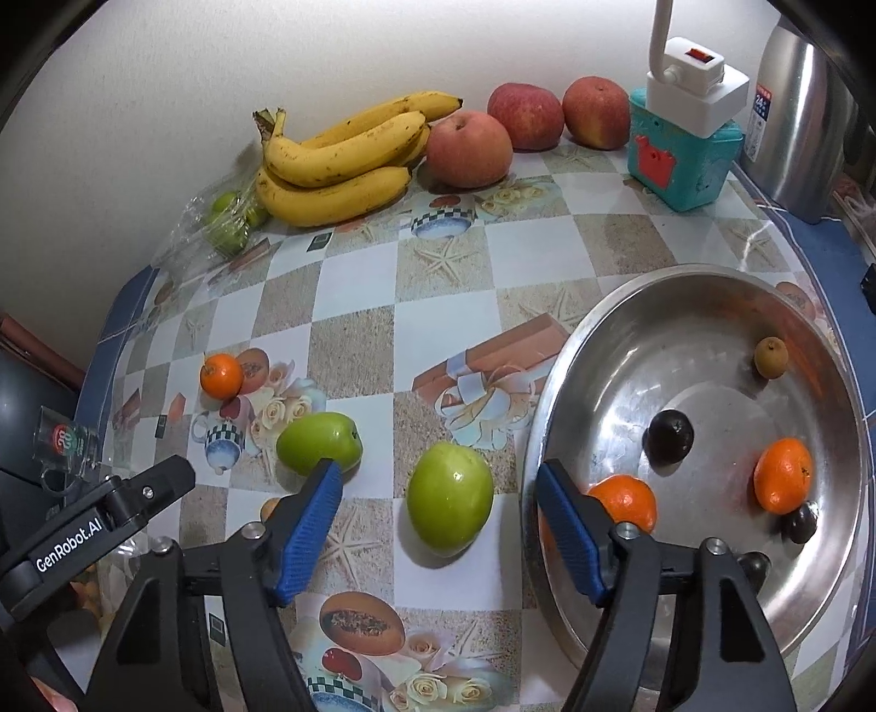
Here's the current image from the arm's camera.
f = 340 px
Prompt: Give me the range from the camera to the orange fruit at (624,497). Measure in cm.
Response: 11.8 cm.

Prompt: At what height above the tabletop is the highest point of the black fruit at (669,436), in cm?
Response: 2.4 cm.

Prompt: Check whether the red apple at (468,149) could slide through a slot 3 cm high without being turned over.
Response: No.

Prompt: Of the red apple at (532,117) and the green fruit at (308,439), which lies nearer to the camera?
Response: The green fruit.

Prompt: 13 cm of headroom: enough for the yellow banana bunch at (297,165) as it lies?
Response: Yes.

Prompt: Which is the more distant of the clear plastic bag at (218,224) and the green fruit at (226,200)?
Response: The green fruit.

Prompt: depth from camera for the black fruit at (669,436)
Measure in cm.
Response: 12.9 cm.

